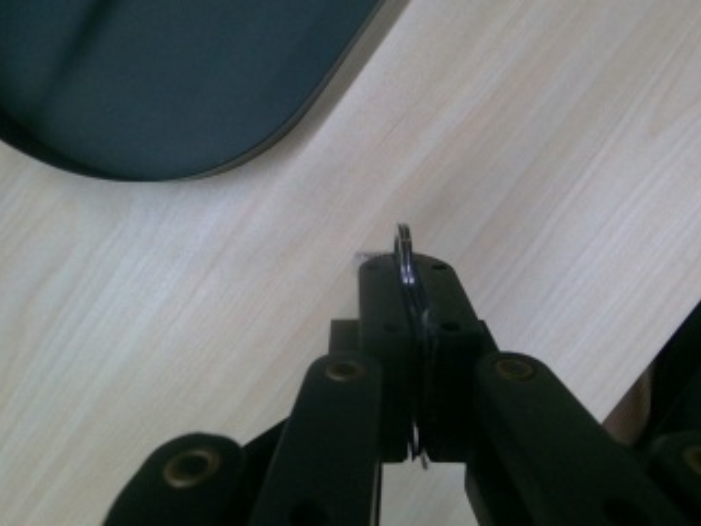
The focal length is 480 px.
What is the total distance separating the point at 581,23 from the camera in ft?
0.652

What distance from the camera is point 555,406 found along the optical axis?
6.3 cm

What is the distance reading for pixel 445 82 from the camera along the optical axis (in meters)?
0.198

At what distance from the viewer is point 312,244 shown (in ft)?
0.666

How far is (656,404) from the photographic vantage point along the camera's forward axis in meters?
0.278

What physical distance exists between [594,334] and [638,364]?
0.028 m

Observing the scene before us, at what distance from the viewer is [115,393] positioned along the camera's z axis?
0.675 ft

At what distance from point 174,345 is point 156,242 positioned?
0.147 feet

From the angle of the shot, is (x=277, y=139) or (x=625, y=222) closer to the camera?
(x=277, y=139)

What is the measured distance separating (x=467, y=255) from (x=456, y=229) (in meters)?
0.013

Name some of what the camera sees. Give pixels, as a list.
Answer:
- thin silver metal key ring (404, 255)

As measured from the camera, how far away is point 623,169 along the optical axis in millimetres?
210

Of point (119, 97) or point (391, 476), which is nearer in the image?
point (119, 97)

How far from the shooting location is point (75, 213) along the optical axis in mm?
192

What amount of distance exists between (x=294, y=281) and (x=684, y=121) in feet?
0.615

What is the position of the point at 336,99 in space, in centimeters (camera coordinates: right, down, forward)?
(-0.6, -6.7, 19.5)

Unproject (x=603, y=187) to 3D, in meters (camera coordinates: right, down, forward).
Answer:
(0.113, -0.034, 0.210)

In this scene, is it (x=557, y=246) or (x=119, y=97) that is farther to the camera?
(x=557, y=246)
